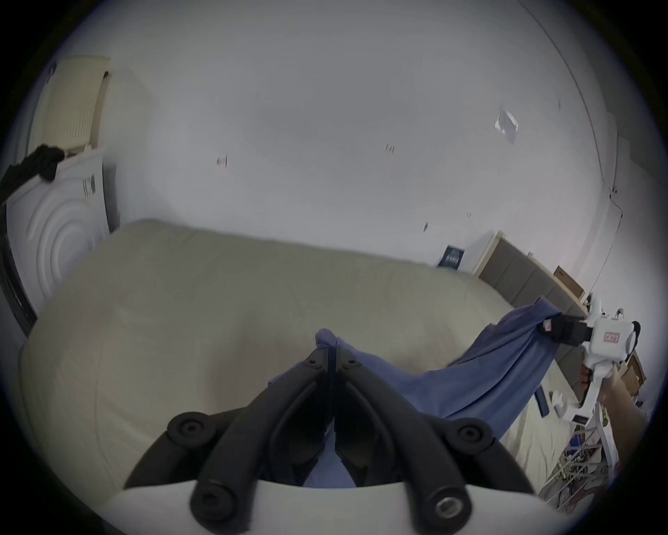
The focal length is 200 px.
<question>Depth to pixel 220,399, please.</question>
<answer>24.4 centimeters</answer>
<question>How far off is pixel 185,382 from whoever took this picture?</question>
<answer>23.9 centimeters</answer>
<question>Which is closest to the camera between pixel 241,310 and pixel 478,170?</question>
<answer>pixel 241,310</answer>
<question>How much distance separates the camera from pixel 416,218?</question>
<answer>90.2 centimeters</answer>
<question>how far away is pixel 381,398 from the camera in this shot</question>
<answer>6.4 centimeters</answer>
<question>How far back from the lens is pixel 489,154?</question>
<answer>74.5 centimeters</answer>
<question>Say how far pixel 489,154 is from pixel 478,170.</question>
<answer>13.8 centimeters</answer>
